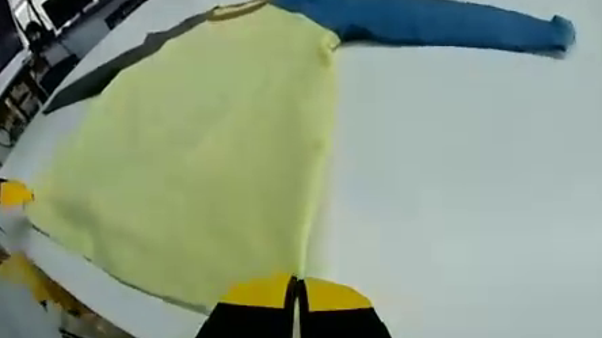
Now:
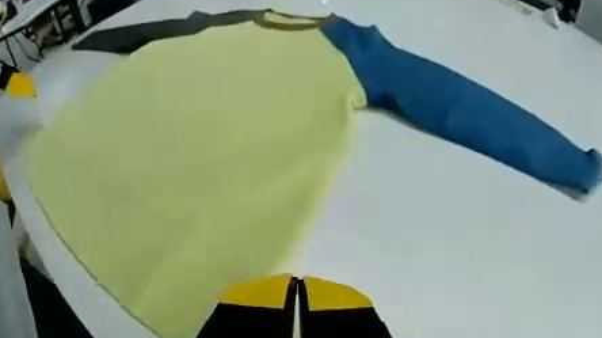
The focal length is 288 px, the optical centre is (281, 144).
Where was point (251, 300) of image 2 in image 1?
on the gripper
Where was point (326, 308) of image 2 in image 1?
on the gripper
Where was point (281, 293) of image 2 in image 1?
on the gripper
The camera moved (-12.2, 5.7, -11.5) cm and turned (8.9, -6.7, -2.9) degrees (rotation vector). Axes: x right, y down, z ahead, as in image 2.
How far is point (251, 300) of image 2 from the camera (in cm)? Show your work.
In image 1: it moves with the camera, so can't triangulate
Depth ~ 8.6 cm
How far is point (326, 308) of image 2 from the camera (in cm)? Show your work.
In image 1: it moves with the camera, so can't triangulate
Depth ~ 8.0 cm
